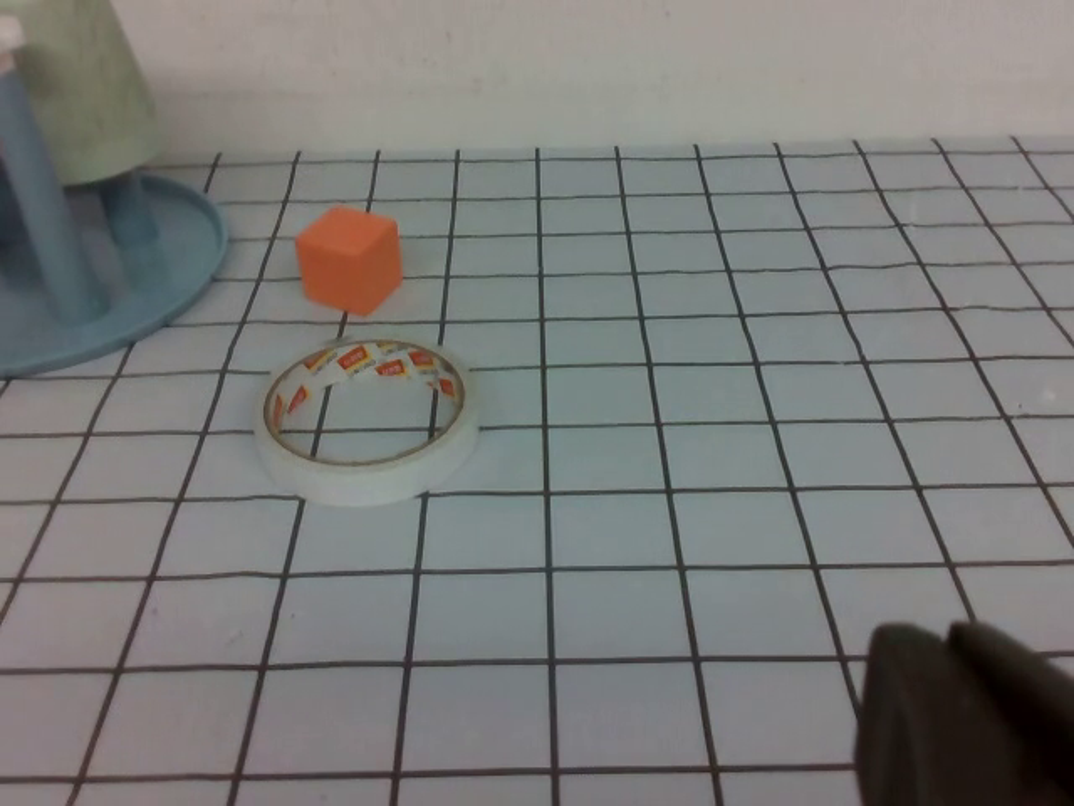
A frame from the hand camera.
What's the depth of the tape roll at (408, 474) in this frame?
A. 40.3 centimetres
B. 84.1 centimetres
A.
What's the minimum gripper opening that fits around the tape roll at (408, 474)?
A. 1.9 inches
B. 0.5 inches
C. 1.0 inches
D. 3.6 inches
D.
